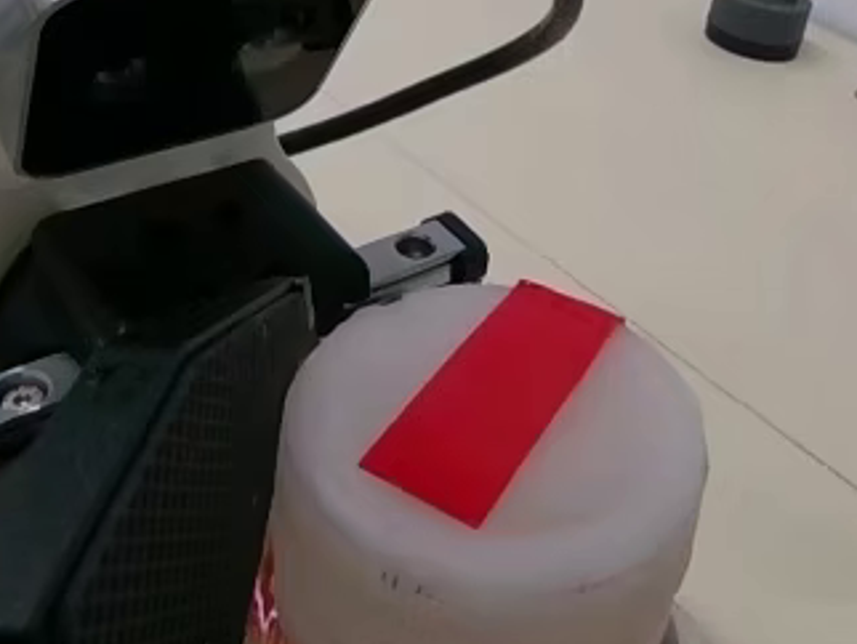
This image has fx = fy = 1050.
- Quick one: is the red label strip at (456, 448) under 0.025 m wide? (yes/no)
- Yes.
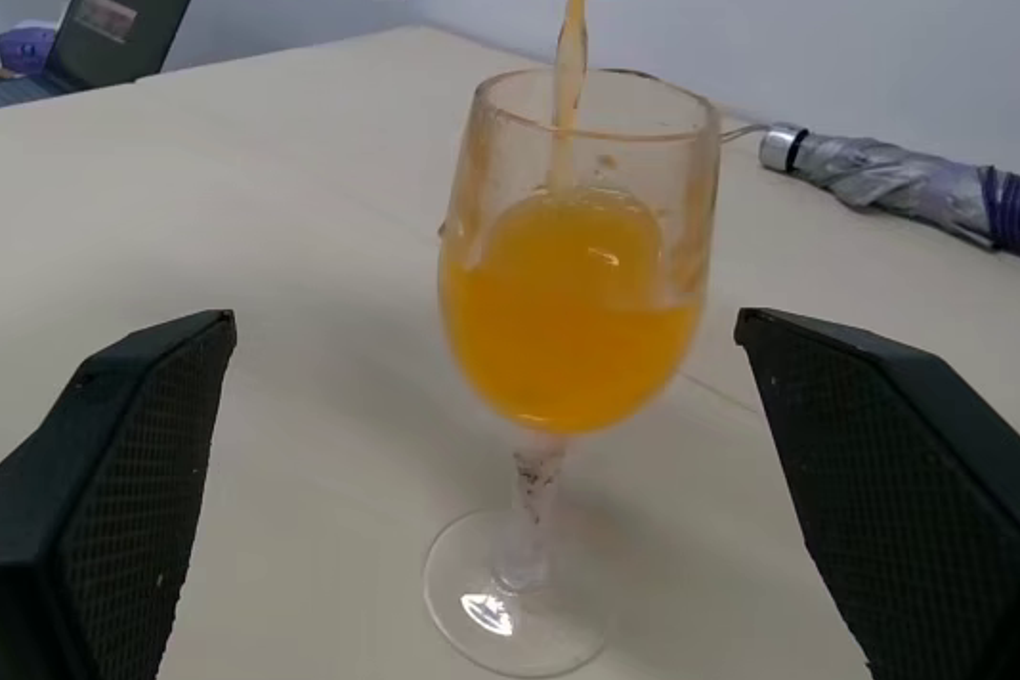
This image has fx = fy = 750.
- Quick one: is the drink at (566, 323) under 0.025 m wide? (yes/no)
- No.
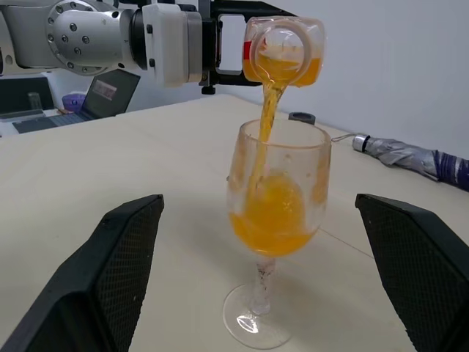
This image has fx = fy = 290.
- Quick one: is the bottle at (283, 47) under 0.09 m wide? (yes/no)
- Yes.
